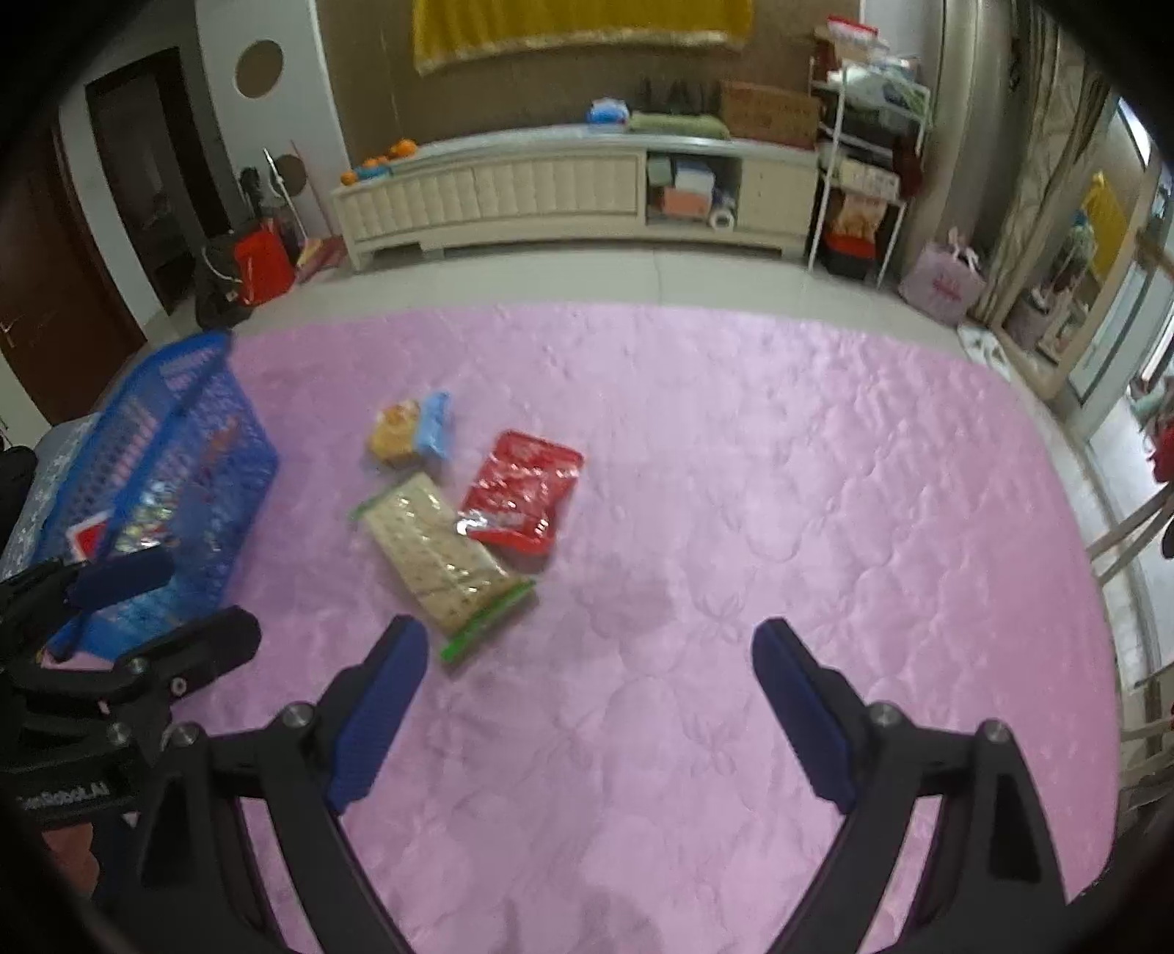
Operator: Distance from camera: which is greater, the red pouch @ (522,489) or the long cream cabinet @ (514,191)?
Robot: long cream cabinet
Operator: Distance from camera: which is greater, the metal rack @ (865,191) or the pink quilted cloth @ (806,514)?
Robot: metal rack
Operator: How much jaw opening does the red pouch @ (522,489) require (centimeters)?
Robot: 6.1
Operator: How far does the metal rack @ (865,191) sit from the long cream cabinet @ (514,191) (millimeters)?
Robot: 1135
